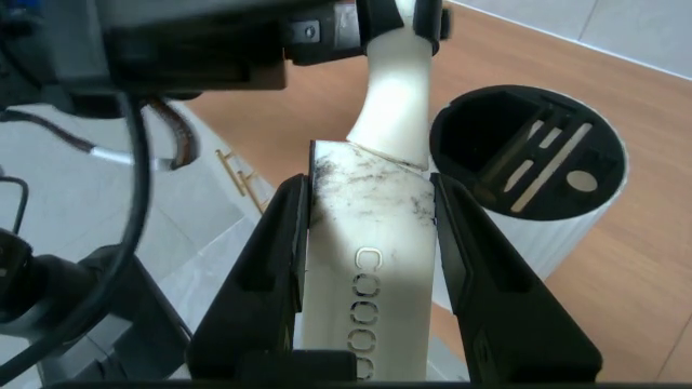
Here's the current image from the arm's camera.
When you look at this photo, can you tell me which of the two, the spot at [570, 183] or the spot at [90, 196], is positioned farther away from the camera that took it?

The spot at [90, 196], it's more distant.

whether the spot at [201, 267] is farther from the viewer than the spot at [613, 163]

Yes

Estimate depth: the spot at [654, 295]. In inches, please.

It's about 14.1 inches away.

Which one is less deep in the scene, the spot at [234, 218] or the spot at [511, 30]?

The spot at [511, 30], by the look of it.

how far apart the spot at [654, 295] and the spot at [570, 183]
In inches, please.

That's roughly 8.7 inches.

